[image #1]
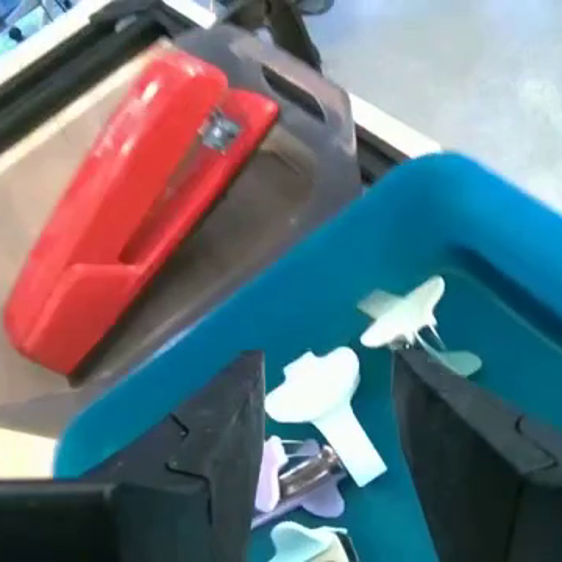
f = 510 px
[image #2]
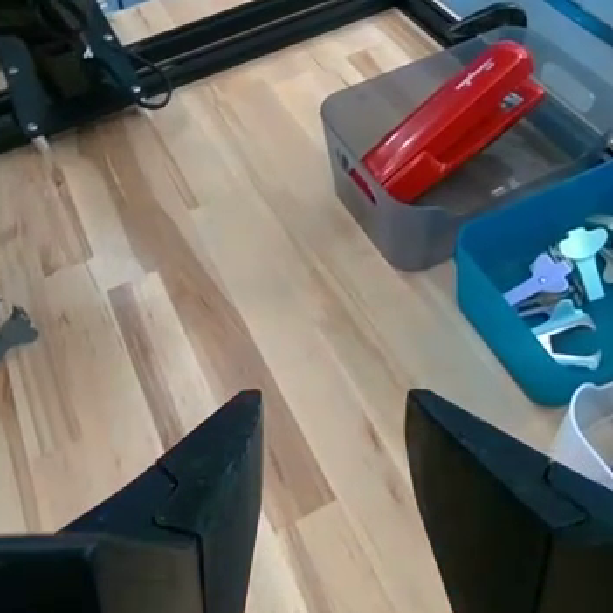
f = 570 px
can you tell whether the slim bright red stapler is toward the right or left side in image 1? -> Left
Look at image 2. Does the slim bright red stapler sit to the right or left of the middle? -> Right
